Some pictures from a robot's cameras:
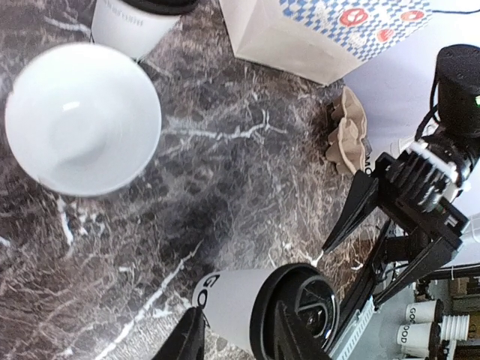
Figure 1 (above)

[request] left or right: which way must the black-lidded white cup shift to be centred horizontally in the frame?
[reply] right
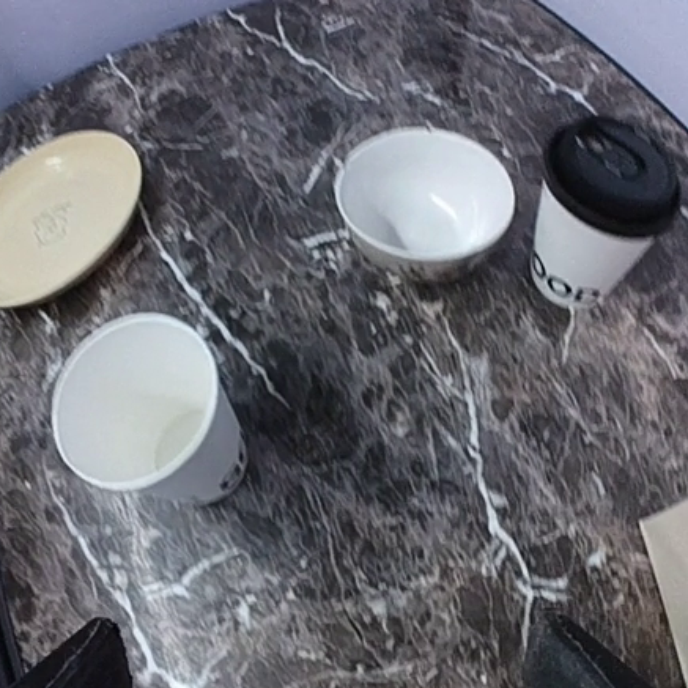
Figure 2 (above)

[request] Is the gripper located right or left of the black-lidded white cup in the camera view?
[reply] left
